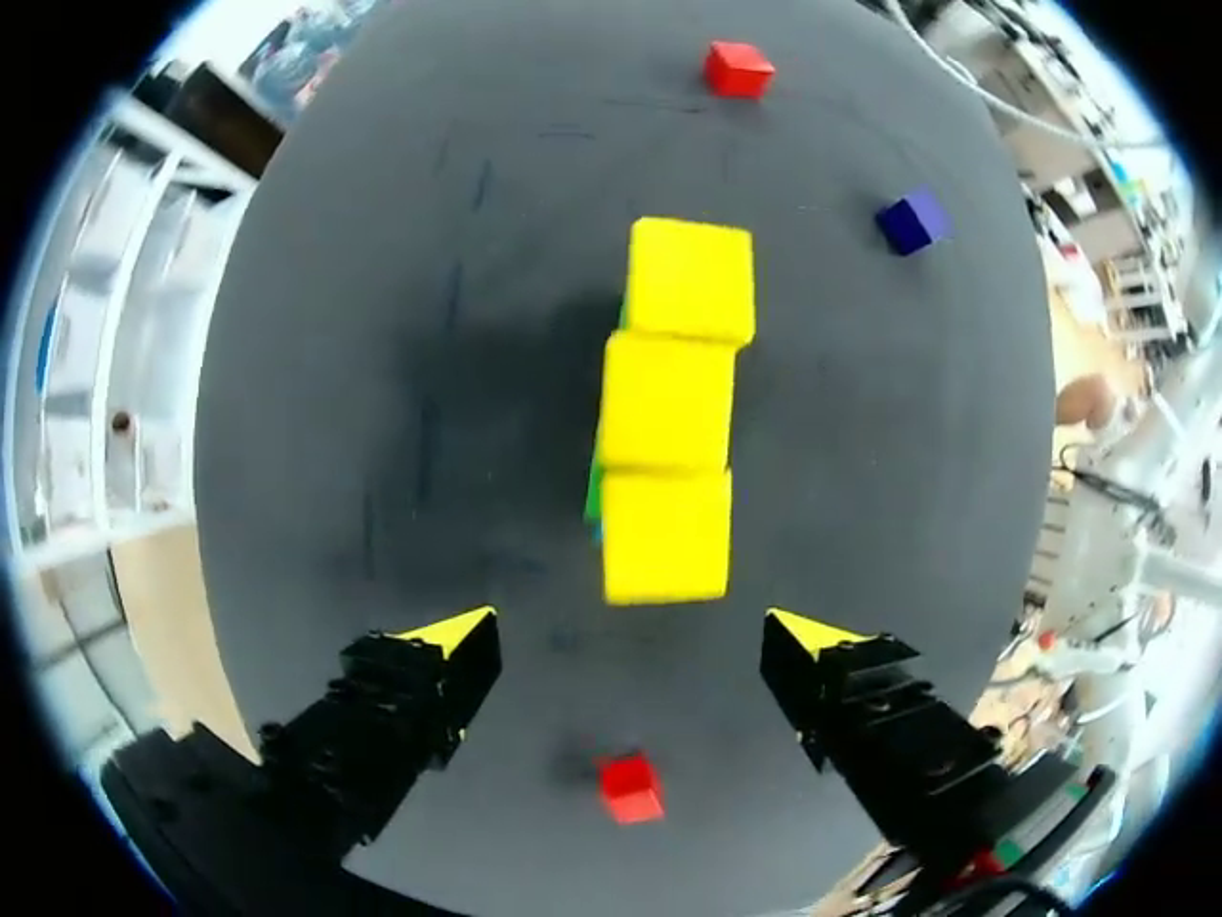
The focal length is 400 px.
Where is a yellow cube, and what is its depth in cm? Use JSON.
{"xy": [663, 524], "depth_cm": 9.2}
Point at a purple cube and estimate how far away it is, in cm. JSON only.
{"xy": [913, 220], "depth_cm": 15.3}
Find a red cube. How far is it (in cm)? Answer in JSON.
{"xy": [631, 788], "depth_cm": 17.1}
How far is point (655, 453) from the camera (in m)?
0.09
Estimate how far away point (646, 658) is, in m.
0.19
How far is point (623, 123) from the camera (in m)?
0.17
